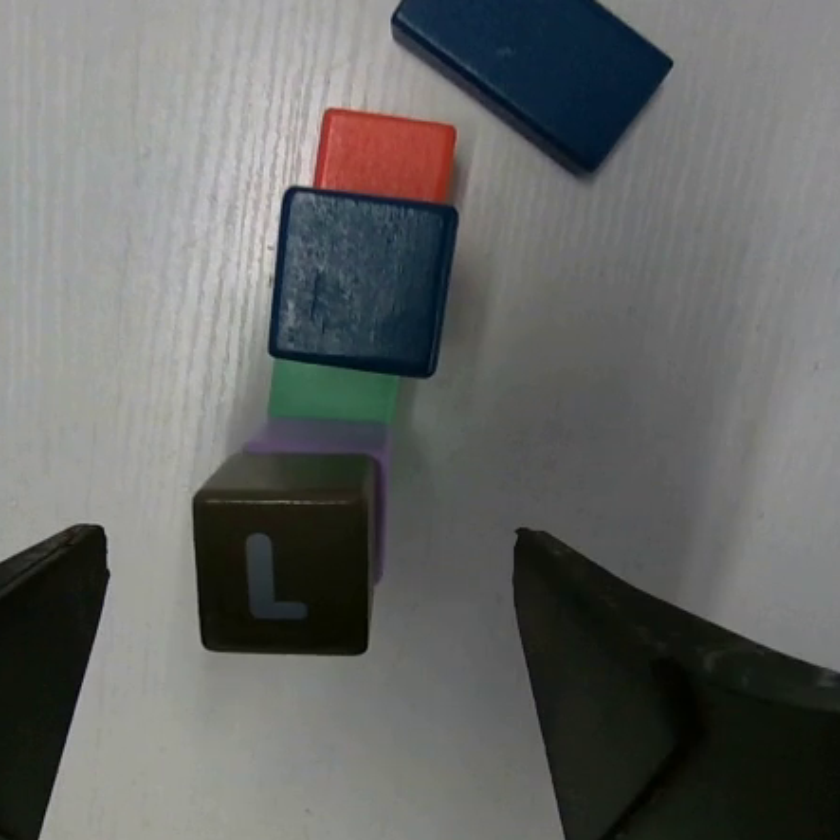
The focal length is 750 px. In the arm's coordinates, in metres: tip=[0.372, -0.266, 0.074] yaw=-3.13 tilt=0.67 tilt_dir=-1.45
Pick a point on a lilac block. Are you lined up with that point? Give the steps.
Lilac block: at (319, 437)
Spot straight below the gripper: (306, 546)
Gap right in the image ≈ 0.001 m
Gap up in the image ≈ 0.020 m
Image right, in the arm's axes = (cos(yaw), sin(yaw)) = (cos(-3.13), sin(-3.13)) = (-1.000, -0.012)
Image up, in the arm's axes = (-sin(yaw), cos(yaw)) = (0.012, -1.000)
Move = gap right × image right + gap up × image up = 0.001 × (-1.000, -0.012) + 0.020 × (0.012, -1.000) = (-0.001, -0.020) m
Target = tip + move = (0.372, -0.266) + (-0.001, -0.020) = (0.371, -0.286) m
Distance to move = √((-0.001)² + (-0.020)²) = 0.02002 m
Lined up (within 0.02 m)? 0.02002 ≥ 0.02, so no
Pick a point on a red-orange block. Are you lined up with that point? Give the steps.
Red-orange block: at (370, 152)
Spot straight below the gripper: (306, 546)
Gap right in the image ≈ 0.011 m
Gap up in the image ≈ 0.080 m
Image right, in the arm's axes = (cos(yaw), sin(yaw)) = (cos(-3.13), sin(-3.13)) = (-1.000, -0.012)
Image up, in the arm's axes = (-sin(yaw), cos(yaw)) = (0.012, -1.000)
Move = gap right × image right + gap up × image up = 0.011 × (-1.000, -0.012) + 0.080 × (0.012, -1.000) = (-0.010, -0.080) m
Target = tip + move = (0.372, -0.266) + (-0.010, -0.080) = (0.362, -0.346) m
Distance to move = √((-0.010)² + (-0.080)²) = 0.081 m
Lined up (within 0.02 m)? 0.081 ≥ 0.02, so no
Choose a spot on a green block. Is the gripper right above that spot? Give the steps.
Green block: at (306, 389)
Spot straight below the gripper: (306, 546)
Gap right in the image ≈ -0.004 m
Gap up in the image ≈ 0.028 m
Image right, in the arm's axes = (cos(yaw), sin(yaw)) = (cos(-3.13), sin(-3.13)) = (-1.000, -0.012)
Image up, in the arm's axes = (-sin(yaw), cos(yaw)) = (0.012, -1.000)
Move = gap right × image right + gap up × image up = -0.004 × (-1.000, -0.012) + 0.028 × (0.012, -1.000) = (0.004, -0.028) m
Target = tip + move = (0.372, -0.266) + (0.004, -0.028) = (0.376, -0.294) m
Distance to move = √(0.004² + (-0.028)²) = 0.028 m
Lined up (within 0.02 m)? 0.028 ≥ 0.02, so no
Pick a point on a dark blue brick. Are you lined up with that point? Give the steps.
Dark blue brick: at (560, 67)
Spot straight below the gripper: (306, 546)
Gap right in the image ≈ 0.054 m
Gap up in the image ≈ 0.101 m
Image right, in the arm's axes = (cos(yaw), sin(yaw)) = (cos(-3.13), sin(-3.13)) = (-1.000, -0.012)
Image up, in the arm's axes = (-sin(yaw), cos(yaw)) = (0.012, -1.000)
Move = gap right × image right + gap up × image up = 0.054 × (-1.000, -0.012) + 0.101 × (0.012, -1.000) = (-0.053, -0.102) m
Target = tip + move = (0.372, -0.266) + (-0.053, -0.102) = (0.319, -0.368) m
Distance to move = √((-0.053)² + (-0.102)²) = 0.115 m
Lined up (within 0.02 m)? 0.115 ≥ 0.02, so no
